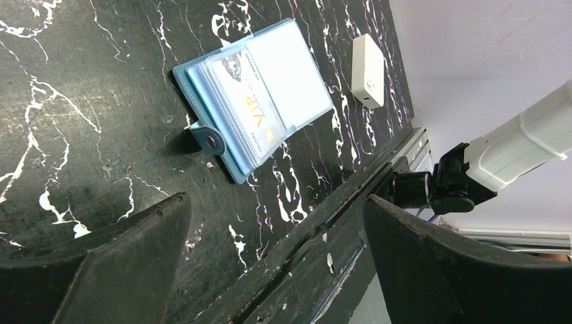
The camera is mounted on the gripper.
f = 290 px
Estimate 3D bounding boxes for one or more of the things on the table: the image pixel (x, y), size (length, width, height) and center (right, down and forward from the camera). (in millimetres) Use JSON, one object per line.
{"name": "light blue plastic case", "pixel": [247, 96], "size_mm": [159, 100, 46], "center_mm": [-23, -55, 252]}

